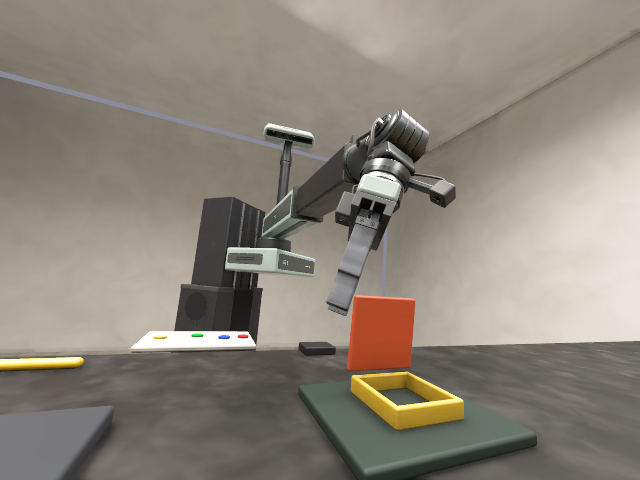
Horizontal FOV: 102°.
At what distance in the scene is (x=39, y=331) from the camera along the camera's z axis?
9.176 feet

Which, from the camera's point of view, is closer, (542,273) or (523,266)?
(542,273)

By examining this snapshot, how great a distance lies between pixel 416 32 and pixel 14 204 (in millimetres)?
4405

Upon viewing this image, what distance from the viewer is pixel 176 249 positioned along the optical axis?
3385 mm

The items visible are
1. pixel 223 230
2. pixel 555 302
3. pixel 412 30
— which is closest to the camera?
pixel 223 230

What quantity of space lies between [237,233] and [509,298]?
106.75 inches

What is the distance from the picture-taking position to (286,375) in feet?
0.969

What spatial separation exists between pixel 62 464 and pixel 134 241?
149.45 inches

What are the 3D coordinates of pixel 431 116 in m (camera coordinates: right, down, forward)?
(1.322, -1.464, 3.059)

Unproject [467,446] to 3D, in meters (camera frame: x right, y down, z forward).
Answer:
(0.096, 0.134, 0.168)

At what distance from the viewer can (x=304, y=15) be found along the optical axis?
2006 mm

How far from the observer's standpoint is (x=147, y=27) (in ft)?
7.231

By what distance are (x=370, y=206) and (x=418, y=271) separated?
12.179 feet

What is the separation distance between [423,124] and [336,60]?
56.09 inches

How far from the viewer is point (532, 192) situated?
2.471 meters

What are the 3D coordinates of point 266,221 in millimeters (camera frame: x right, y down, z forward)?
(-222, -77, 1070)

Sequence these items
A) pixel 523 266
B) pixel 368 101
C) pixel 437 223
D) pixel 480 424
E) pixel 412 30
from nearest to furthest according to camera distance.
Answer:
pixel 480 424 < pixel 412 30 < pixel 523 266 < pixel 368 101 < pixel 437 223

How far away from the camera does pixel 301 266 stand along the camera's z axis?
1.100 m

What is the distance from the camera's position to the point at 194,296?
3.345ft

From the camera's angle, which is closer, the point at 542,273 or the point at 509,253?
the point at 542,273

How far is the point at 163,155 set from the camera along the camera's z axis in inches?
136.37

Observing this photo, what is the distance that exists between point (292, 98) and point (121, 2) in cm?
156.0

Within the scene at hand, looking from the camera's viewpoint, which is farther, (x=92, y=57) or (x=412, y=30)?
(x=92, y=57)
